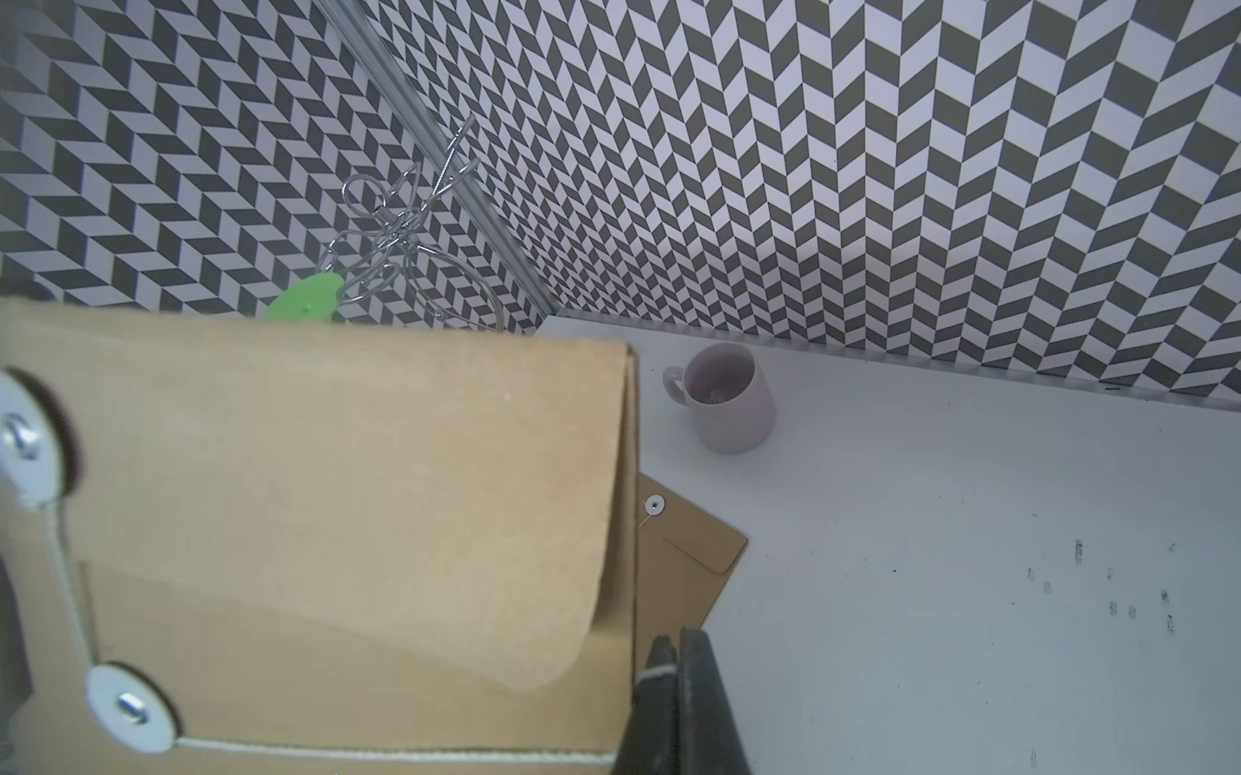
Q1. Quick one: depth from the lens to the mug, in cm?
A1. 55.4 centimeters

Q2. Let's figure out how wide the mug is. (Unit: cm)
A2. 9.0 centimeters

